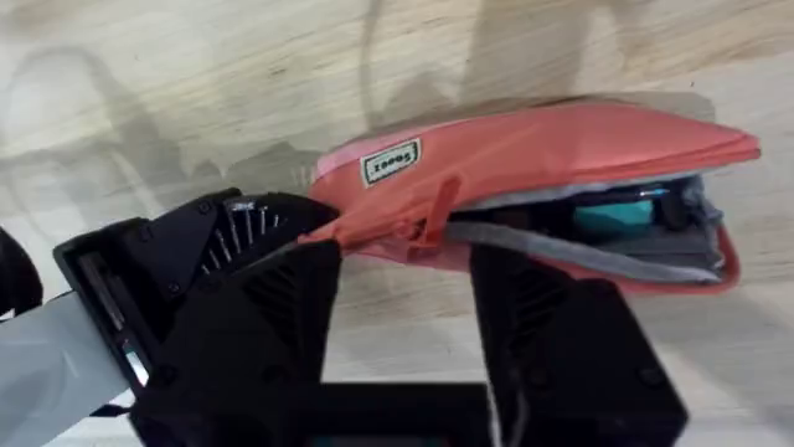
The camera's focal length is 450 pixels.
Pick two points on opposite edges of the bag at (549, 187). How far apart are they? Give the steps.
True size: about 21.7 cm
Endpoints: (319, 161), (712, 206)
Size in the image = sqrt((712 - 319)^2 + (206 - 161)^2) = 396 px
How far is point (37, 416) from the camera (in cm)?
19.7
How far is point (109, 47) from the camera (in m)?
0.306
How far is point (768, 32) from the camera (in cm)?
23.0
